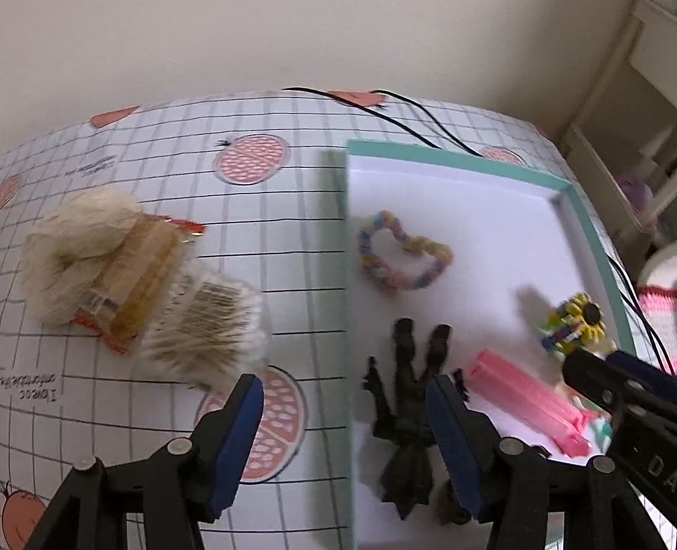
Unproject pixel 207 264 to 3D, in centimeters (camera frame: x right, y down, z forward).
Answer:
(-9.0, -0.8, 21.8)

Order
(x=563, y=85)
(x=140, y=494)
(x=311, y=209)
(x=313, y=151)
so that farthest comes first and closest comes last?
(x=563, y=85) → (x=313, y=151) → (x=311, y=209) → (x=140, y=494)

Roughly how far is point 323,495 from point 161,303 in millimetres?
141

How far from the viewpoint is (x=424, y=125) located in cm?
33.2

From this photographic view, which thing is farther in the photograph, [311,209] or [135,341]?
[311,209]

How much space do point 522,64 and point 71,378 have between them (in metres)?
0.584

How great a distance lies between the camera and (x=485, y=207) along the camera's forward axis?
10.68 inches

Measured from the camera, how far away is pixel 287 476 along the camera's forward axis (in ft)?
0.515

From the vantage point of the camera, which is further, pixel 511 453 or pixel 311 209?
pixel 311 209

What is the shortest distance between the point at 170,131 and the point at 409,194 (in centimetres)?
24.4

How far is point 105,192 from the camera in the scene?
0.691ft

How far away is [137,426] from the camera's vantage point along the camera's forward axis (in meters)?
0.158

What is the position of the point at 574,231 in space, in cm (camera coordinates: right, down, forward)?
(22.7, -4.6, 26.6)

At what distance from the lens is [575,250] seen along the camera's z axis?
26.0cm

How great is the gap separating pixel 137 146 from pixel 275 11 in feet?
0.683

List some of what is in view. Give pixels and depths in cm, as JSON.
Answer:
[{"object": "gridded tablecloth", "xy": [70, 412], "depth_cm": 15.2}, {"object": "cream fluffy pack", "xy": [86, 248], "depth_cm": 17.6}]

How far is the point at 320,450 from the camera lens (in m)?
0.166

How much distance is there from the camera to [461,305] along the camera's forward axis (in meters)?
0.219
